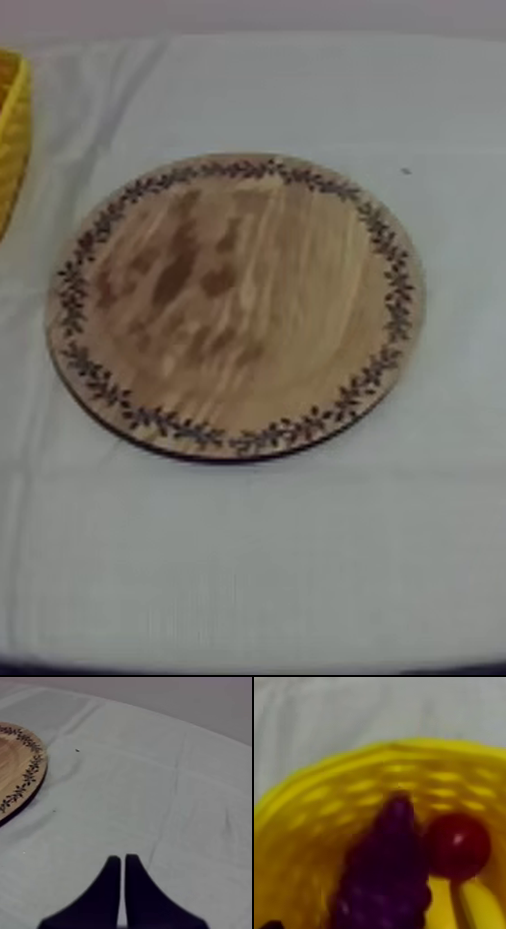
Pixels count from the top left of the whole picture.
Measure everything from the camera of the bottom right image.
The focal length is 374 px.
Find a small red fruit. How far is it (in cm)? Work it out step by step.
Location: (458, 844)
Edge pixels: (451, 814), (466, 879)
Size in pixels = sqrt((466 - 451)**2 + (879 - 814)**2) = 67 px
Actual size ~ 5.0 cm
Depth = focal length * actual size / size in pixels = 374 * 5.0 / 67 = 27.9 cm
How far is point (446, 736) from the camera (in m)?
0.321
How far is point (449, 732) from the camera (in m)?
0.322
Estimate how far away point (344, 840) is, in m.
0.274
